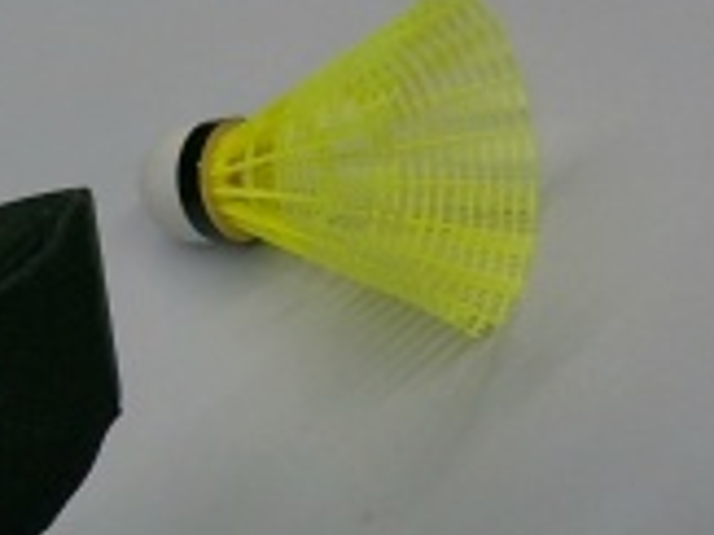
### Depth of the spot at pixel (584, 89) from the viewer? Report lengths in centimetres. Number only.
23.3

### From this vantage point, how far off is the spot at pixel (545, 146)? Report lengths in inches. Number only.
8.7

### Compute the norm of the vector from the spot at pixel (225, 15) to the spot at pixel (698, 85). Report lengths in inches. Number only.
5.3

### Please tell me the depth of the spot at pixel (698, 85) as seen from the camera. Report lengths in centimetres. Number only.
22.8

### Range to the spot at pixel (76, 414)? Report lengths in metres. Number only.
0.093

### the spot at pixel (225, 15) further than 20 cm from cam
yep

